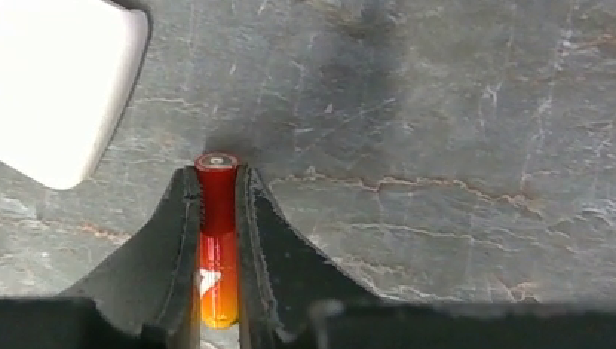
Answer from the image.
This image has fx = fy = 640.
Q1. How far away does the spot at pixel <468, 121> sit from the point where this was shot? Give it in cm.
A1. Close to 15.3 cm.

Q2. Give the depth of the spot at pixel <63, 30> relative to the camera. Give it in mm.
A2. Estimated at 139 mm.

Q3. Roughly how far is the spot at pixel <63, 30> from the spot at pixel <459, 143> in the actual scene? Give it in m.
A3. Straight line: 0.096 m.

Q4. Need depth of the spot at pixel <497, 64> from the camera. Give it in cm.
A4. 14.7 cm or so.

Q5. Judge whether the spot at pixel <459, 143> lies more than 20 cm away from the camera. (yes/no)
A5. No.

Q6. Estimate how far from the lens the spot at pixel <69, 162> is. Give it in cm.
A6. Somewhere near 15.2 cm.

